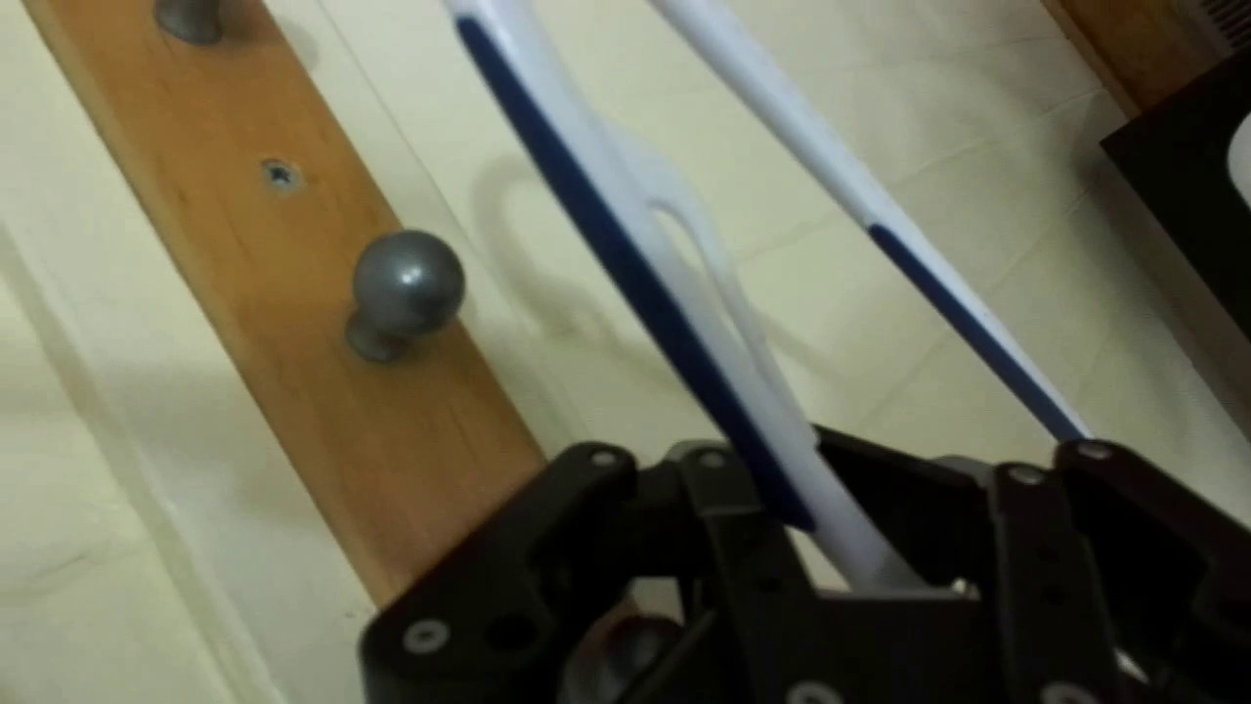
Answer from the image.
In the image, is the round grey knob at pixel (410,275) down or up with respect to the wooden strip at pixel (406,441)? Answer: up
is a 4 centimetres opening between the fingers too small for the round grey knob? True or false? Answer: false
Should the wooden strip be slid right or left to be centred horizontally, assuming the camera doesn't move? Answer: right
